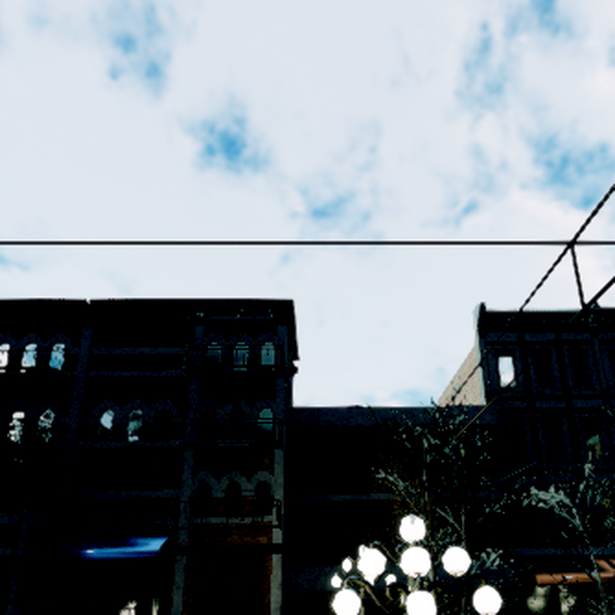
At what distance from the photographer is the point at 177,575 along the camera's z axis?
18.4m

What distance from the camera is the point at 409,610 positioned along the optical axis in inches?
179

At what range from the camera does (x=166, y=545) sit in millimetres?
18960

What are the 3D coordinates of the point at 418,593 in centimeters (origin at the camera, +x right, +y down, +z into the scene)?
(90, 230, 457)

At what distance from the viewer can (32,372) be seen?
20.6m

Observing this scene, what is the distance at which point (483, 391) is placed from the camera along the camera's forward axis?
24.2m

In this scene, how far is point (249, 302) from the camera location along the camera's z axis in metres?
22.1

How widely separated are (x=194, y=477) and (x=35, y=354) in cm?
738

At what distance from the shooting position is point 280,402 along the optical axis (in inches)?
811

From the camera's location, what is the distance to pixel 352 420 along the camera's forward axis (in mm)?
22587

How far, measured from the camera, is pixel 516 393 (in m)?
24.1

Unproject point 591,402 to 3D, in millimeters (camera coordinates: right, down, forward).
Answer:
(12016, 4085, 23766)

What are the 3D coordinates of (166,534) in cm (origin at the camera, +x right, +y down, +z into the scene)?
(-430, 717, 1850)
